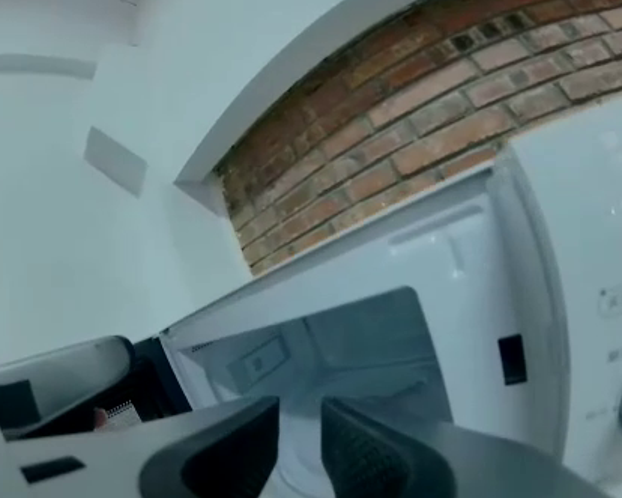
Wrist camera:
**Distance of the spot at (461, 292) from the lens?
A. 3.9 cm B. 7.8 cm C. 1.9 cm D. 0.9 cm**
B.

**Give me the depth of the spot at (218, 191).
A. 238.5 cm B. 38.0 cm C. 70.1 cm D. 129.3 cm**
C.

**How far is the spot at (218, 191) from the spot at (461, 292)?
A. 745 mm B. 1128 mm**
A.

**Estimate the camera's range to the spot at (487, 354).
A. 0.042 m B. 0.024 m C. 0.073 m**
C.

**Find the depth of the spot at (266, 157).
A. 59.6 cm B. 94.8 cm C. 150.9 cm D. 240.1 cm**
A.

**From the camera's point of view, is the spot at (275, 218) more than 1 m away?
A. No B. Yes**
A.

